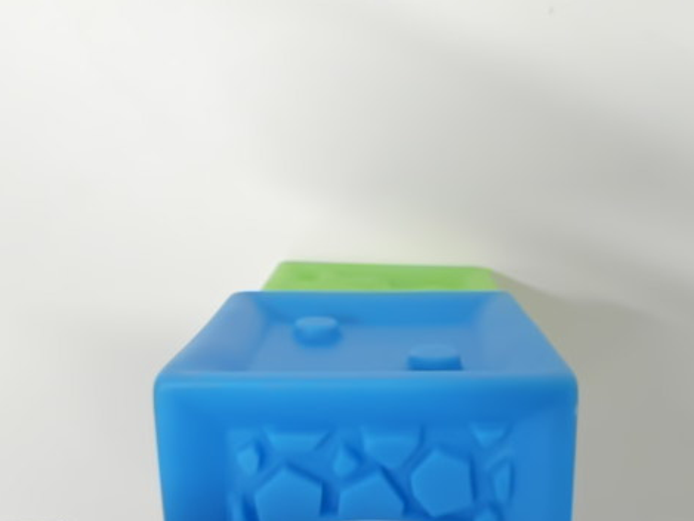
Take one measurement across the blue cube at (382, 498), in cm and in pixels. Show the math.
True size: about 5.1 cm
Endpoints: (163, 498), (570, 498)
Size in the image = 570 - 163 = 407 px
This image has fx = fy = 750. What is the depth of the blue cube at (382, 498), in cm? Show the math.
Distance = focal length * true size / size in the image = 750 * 5.1 / 407 = 9.4 cm
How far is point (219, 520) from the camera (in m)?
0.095
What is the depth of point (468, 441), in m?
0.094
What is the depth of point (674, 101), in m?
0.181
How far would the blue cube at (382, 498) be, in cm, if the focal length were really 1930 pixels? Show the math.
Distance = focal length * true size / size in the image = 1930 * 5.1 / 407 = 24.2 cm
